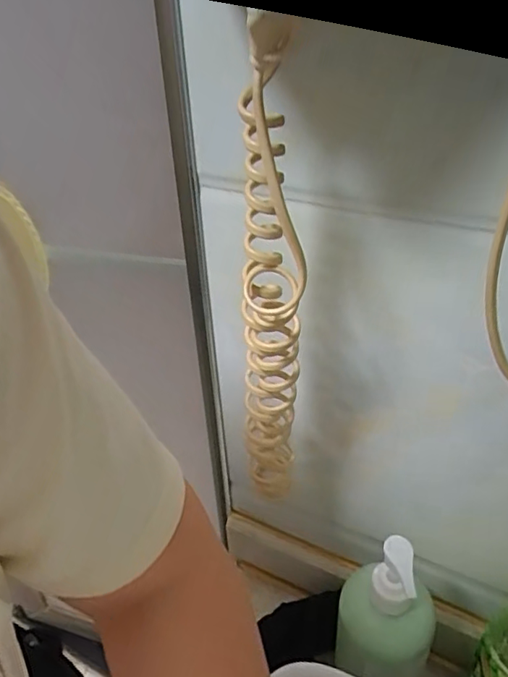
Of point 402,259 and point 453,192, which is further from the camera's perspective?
point 402,259

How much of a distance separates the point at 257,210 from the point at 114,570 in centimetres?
18.3

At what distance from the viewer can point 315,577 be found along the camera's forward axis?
0.515m

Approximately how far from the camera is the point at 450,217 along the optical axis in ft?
0.921

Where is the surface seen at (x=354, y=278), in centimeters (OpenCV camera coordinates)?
(6.0, -3.6, 32.5)

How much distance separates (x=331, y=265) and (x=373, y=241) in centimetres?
3.0

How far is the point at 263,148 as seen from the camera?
0.242 meters

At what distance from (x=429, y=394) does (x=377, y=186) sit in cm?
14.6

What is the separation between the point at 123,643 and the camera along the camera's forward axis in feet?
0.913

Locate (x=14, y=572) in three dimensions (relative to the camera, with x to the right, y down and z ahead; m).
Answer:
(-0.102, 0.099, 0.229)

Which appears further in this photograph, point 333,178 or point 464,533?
point 464,533

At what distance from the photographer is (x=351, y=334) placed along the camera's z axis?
1.141ft

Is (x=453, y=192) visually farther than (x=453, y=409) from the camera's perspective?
No

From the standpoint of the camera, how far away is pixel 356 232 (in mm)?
309

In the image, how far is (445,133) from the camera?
0.712ft

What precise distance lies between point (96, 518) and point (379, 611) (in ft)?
0.830

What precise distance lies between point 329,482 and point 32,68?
1.484 ft

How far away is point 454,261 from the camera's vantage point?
29.5 cm

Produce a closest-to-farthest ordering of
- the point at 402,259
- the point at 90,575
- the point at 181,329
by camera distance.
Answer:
the point at 90,575, the point at 402,259, the point at 181,329

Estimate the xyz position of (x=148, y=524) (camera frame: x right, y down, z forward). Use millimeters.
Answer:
(-48, 85, 249)

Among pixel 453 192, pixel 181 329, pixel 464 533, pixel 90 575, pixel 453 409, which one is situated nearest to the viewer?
pixel 90 575

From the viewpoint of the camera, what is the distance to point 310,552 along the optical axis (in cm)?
51.0

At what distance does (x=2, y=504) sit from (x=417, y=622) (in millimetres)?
324
